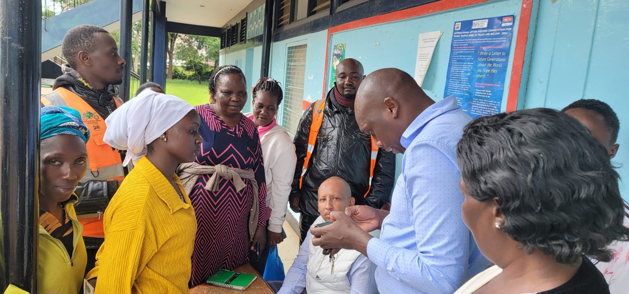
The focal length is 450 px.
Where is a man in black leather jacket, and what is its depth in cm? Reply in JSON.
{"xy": [339, 151], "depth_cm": 255.8}
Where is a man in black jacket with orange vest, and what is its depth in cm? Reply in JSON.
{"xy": [94, 108], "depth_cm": 207.9}
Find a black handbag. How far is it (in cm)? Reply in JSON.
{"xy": [94, 196], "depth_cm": 190.8}
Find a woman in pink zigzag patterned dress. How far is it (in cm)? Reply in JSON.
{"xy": [227, 201], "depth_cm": 215.9}
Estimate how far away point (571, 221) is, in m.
0.906
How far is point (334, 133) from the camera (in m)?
2.585
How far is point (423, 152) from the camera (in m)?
1.298
